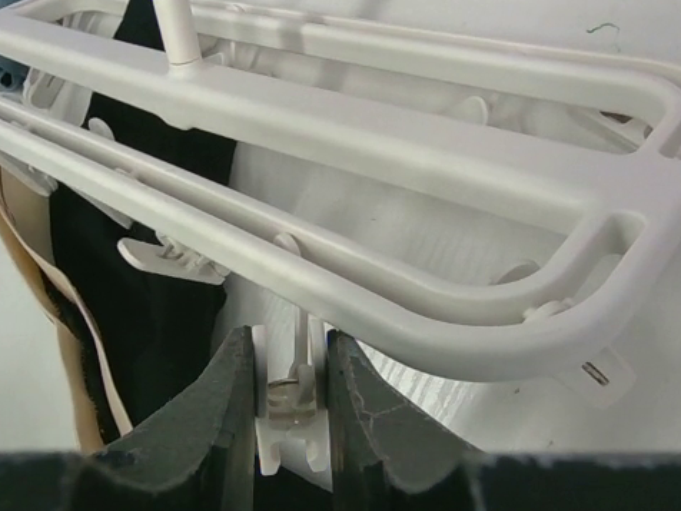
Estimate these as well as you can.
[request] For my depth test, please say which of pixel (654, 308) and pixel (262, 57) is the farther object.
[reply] Pixel (262, 57).
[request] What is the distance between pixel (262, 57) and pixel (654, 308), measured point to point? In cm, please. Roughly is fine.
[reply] 21 cm.
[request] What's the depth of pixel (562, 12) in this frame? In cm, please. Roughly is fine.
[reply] 24 cm.
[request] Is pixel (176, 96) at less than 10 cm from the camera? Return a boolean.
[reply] False
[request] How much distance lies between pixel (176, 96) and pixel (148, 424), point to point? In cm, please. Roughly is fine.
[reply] 16 cm.
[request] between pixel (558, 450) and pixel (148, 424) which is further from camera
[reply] Pixel (558, 450).
